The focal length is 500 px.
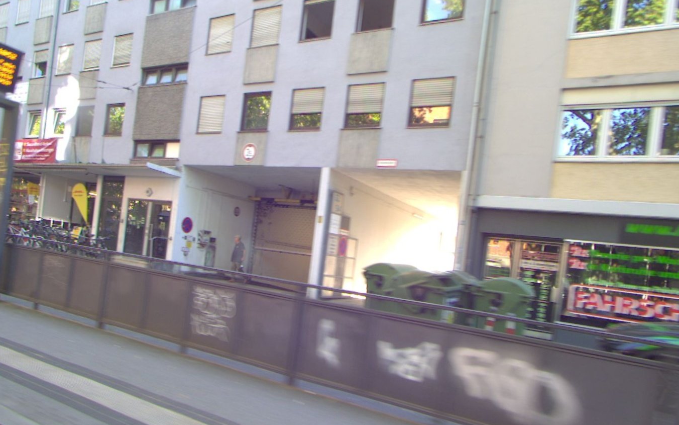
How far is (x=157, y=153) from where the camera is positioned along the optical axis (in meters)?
19.0

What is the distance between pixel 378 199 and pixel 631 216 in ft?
28.7

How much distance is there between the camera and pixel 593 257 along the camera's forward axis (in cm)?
1216

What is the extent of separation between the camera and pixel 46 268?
6.53 meters

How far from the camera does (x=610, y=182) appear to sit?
11701 mm

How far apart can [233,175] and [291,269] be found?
7.27 meters

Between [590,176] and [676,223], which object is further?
[590,176]

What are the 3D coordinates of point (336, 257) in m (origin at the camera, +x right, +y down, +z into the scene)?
(-0.11, 1.38, 15.62)

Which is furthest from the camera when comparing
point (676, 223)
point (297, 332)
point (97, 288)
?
point (676, 223)

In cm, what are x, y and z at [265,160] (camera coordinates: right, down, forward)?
(-243, -162, 1631)

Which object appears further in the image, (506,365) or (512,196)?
(512,196)

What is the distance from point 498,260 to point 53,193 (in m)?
19.6

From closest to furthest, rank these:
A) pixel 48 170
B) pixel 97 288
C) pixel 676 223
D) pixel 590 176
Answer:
pixel 97 288, pixel 676 223, pixel 590 176, pixel 48 170

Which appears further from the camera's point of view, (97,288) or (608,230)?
(608,230)

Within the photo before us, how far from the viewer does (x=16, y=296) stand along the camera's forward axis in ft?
22.1

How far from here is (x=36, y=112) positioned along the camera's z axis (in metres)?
23.1

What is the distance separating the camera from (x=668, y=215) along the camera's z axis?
1098 centimetres

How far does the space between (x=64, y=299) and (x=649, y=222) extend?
1151 centimetres

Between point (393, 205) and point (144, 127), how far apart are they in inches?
401

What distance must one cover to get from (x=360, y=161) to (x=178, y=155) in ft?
25.2

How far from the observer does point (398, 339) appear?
4.14 m

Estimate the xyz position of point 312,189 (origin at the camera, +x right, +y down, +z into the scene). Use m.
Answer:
(-1.11, -0.87, 20.15)

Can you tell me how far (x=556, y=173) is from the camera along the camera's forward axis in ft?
40.2
